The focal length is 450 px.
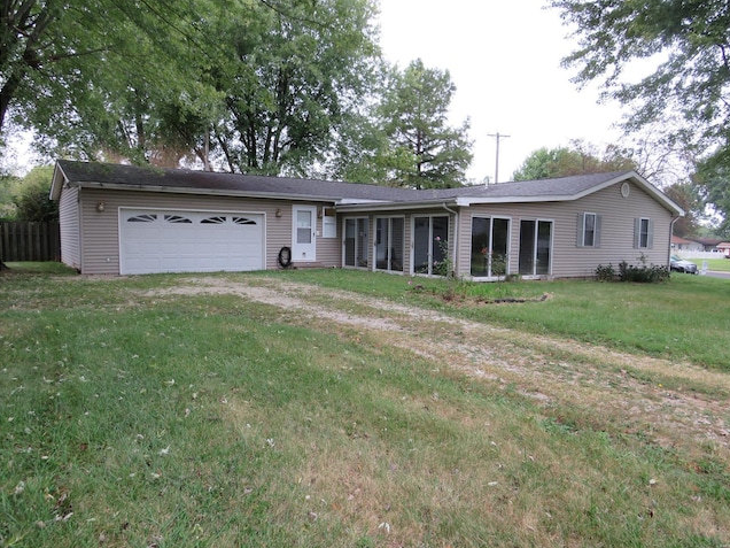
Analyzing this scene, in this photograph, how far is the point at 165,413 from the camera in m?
3.20

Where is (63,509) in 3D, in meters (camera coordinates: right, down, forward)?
(-1.44, 1.12, 2.14)

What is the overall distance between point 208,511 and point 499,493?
151 cm

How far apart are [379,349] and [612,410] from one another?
2489 millimetres

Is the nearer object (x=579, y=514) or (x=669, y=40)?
(x=579, y=514)

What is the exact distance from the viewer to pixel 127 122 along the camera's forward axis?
24.4m

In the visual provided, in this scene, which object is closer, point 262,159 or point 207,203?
point 207,203

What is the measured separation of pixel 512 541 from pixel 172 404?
2.48 metres

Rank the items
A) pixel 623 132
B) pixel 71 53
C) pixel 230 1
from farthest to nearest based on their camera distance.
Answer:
pixel 623 132
pixel 71 53
pixel 230 1

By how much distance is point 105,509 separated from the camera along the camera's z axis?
84.5 inches

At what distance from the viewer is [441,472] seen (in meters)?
2.61

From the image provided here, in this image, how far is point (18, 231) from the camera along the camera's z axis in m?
17.2

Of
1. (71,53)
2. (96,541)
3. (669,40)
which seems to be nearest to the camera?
(96,541)

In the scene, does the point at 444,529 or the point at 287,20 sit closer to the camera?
the point at 444,529

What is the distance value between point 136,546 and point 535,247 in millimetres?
13628

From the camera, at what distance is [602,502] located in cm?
237

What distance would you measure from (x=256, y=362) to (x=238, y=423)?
138cm

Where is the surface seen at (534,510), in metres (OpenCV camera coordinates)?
(0.86, 1.20, 2.28)

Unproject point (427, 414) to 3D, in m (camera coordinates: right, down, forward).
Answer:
(0.48, 1.06, 3.40)

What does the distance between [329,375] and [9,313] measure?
5371 mm

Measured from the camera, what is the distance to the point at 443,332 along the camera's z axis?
6.39 metres

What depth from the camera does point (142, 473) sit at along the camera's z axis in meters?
2.44

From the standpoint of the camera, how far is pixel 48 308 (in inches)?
278
